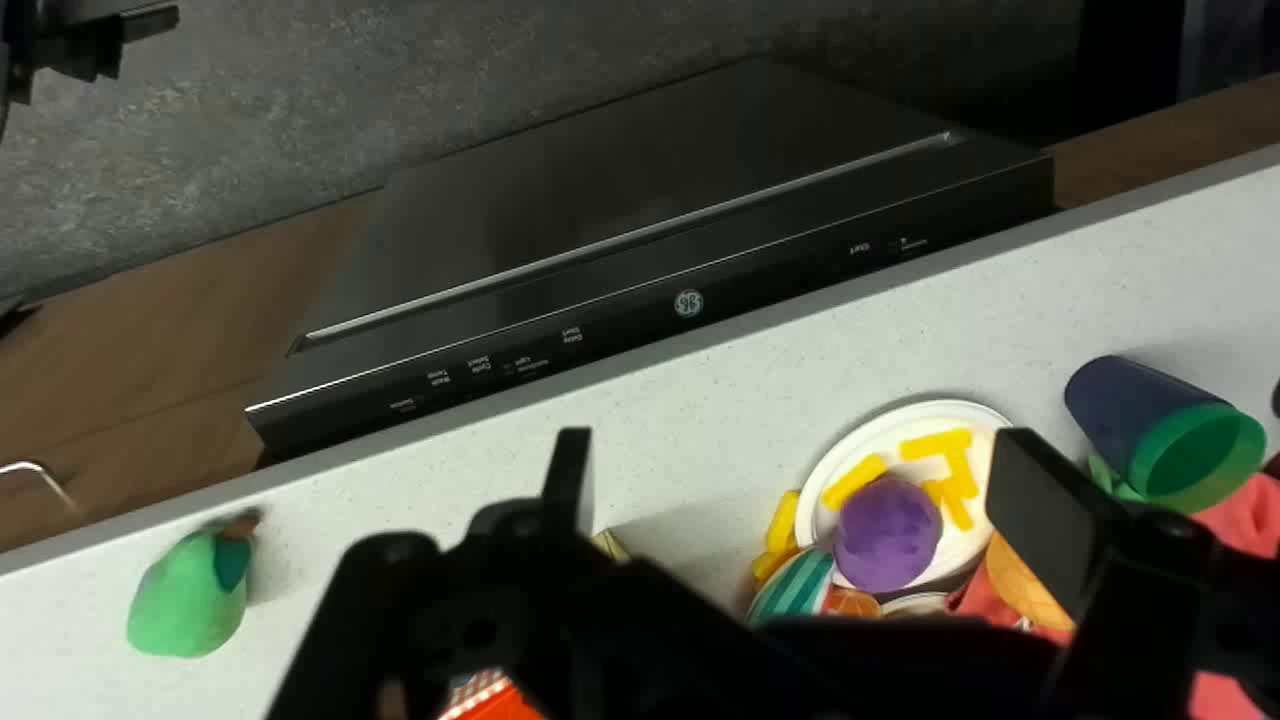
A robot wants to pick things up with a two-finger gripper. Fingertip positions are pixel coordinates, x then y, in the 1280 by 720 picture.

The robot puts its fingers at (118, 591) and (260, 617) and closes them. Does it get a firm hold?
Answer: Yes

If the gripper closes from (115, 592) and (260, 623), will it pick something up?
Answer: Yes

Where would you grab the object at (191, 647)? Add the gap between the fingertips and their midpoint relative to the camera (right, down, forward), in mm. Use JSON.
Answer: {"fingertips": [[114, 580], [266, 589]], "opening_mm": 84, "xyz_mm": [-280, 139, 456]}

